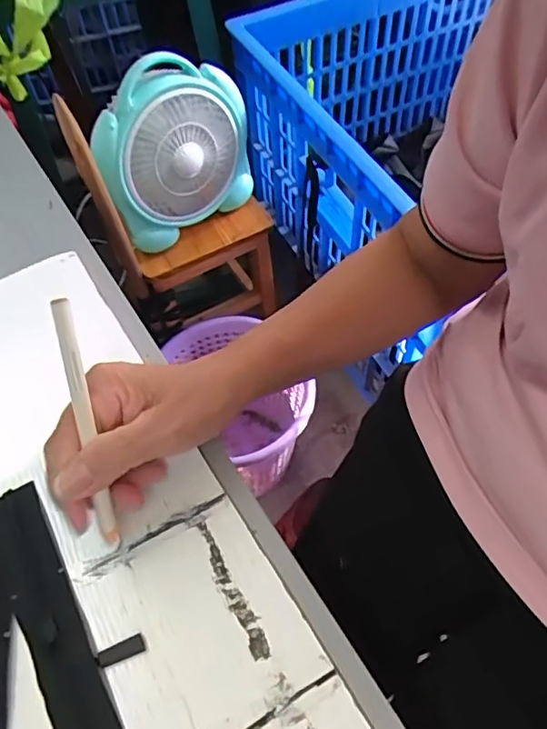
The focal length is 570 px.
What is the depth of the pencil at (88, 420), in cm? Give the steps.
Opposite edges: (59, 298), (111, 544)
Real size across the line of sight: about 13.0 cm
Apparent size = sqrt((111 - 59)^2 + (544 - 298)^2) = 251 px
Distance = focal length * real size / apparent size = 570 * 13.0 / 251 = 29.5 cm
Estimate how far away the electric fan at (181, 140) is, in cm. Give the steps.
Opposite edges: (159, 50), (159, 253)
Real size across the line of sight: about 29.6 cm
Apparent size = 253 - 50 = 203 px
Distance = focal length * real size / apparent size = 570 * 29.6 / 203 = 83.1 cm
